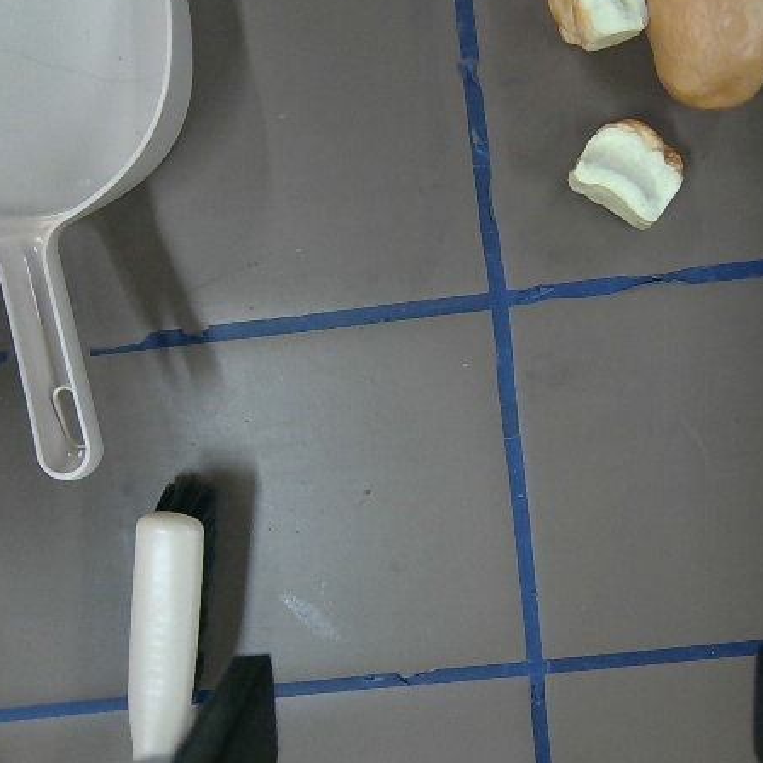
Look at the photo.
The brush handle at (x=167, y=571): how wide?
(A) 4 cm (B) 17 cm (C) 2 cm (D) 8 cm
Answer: A
